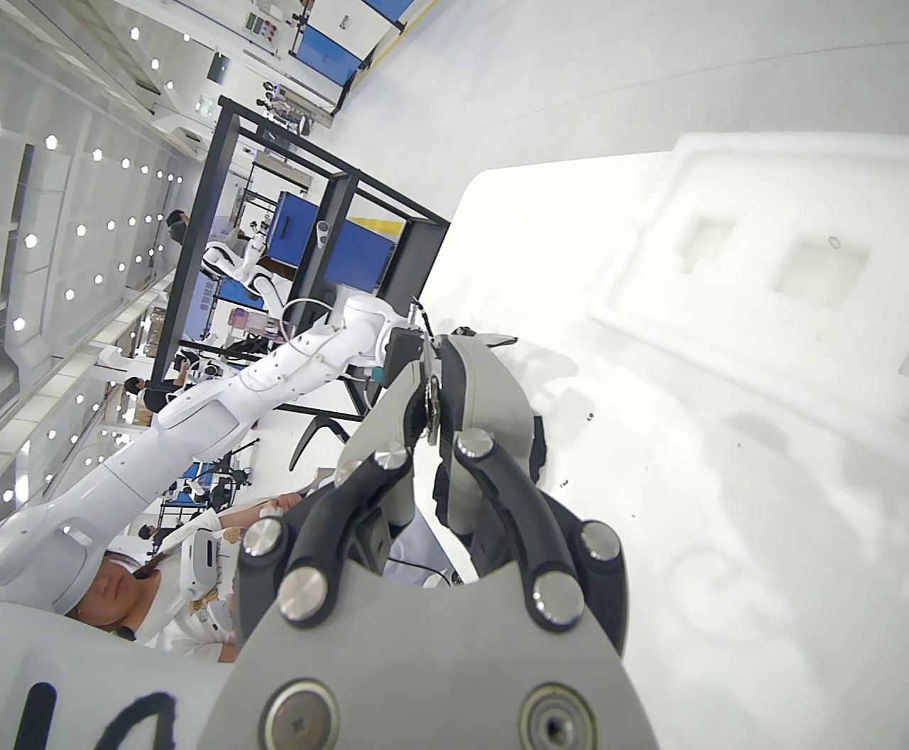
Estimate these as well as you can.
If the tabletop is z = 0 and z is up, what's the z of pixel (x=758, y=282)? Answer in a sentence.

Measured up from the tabletop, pixel (x=758, y=282) is at 3.1 cm.

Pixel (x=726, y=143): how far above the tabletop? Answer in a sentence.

Measured up from the tabletop, pixel (x=726, y=143) is at 3.9 cm.

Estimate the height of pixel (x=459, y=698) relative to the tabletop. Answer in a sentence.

Relative to the tabletop, the height of pixel (x=459, y=698) is 32.1 cm.

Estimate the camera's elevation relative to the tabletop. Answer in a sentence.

The lens's height over the tabletop is 36.1 cm.

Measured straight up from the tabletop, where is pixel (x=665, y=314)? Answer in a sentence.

Relative to the tabletop, the height of pixel (x=665, y=314) is 3.5 cm.

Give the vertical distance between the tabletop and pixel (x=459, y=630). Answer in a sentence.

Measured up from the tabletop, pixel (x=459, y=630) is at 31.7 cm.

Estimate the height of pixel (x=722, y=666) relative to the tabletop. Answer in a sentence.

Measured up from the tabletop, pixel (x=722, y=666) is at 0.0 cm.

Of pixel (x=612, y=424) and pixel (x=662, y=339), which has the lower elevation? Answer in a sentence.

Of pixel (x=612, y=424) and pixel (x=662, y=339), pixel (x=612, y=424) is lower.

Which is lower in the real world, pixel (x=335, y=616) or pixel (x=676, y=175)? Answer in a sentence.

The one that's lower is pixel (x=676, y=175).

